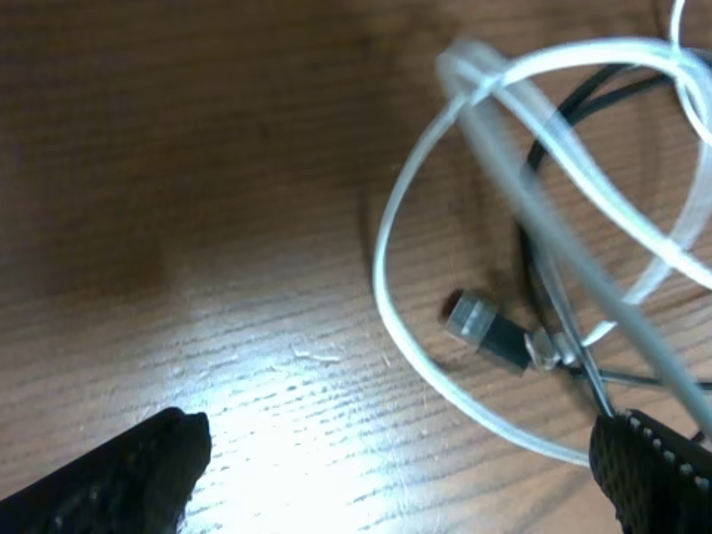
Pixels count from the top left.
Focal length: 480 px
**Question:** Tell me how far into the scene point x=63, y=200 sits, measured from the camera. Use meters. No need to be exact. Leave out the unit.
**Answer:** 0.12

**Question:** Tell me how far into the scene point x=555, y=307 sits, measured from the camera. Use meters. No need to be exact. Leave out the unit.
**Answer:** 0.17

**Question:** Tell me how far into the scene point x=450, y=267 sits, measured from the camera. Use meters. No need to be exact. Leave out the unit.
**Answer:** 0.15

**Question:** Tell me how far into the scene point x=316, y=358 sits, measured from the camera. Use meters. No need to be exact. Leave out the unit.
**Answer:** 0.15

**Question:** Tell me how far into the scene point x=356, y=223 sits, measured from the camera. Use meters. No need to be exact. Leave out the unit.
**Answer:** 0.14

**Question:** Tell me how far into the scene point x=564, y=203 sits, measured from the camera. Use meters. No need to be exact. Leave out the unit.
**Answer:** 0.16

